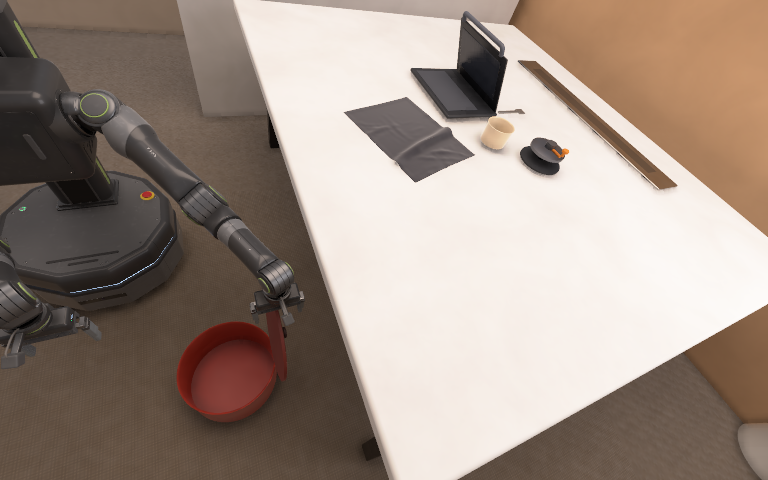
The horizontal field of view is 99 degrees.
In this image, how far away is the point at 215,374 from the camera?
122.3 centimetres

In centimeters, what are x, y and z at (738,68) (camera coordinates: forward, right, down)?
(140.2, 150.5, -72.8)

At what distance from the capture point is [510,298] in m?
0.81

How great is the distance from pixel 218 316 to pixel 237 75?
1.41m

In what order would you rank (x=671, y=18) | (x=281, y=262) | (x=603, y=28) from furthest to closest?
(x=603, y=28) > (x=671, y=18) > (x=281, y=262)

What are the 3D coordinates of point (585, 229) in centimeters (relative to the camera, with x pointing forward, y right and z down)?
(103.4, 63.1, -3.3)

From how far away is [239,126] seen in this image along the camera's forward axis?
2.07m

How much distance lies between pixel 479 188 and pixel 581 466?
1206 millimetres

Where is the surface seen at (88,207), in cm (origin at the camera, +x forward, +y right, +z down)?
(122.8, -109.9, -12.1)

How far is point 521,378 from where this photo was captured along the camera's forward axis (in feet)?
2.27

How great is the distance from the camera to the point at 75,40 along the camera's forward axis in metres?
2.21

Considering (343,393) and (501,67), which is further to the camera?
(343,393)

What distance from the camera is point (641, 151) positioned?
143.9cm

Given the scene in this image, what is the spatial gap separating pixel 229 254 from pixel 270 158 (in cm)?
69.9

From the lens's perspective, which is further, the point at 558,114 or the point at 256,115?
the point at 256,115

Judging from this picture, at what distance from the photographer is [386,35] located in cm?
157.2

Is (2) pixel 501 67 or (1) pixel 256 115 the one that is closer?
(2) pixel 501 67

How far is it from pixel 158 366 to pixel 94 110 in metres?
0.88

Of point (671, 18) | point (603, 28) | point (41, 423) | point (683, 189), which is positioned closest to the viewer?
point (41, 423)

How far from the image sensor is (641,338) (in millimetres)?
826

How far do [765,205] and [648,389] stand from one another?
953mm

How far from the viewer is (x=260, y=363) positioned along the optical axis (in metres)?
1.28

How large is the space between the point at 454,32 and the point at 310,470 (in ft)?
6.95
